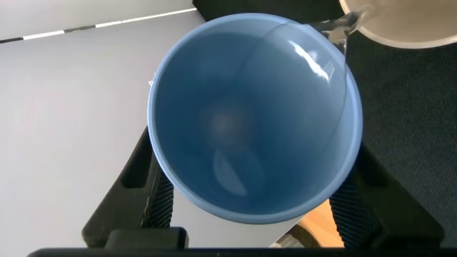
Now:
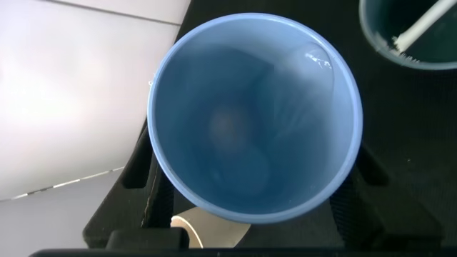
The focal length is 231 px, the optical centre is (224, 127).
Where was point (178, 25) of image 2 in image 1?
out of view
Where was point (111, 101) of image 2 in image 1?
out of view
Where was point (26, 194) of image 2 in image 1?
[63, 34]
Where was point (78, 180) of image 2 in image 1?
[125, 22]
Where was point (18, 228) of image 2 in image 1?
[63, 73]
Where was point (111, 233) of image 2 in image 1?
on the gripper
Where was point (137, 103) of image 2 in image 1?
out of view
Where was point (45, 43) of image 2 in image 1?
out of view
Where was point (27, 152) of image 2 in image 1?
out of view
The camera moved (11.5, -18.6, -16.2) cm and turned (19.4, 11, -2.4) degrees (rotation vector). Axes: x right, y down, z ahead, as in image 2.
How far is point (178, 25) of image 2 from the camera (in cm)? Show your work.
Same point in image 1: out of view, so can't triangulate
Depth by eye ≈ 42.2 cm
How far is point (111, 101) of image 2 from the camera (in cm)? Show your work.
Same point in image 1: out of view, so can't triangulate
Depth by eye ≈ 46.0 cm
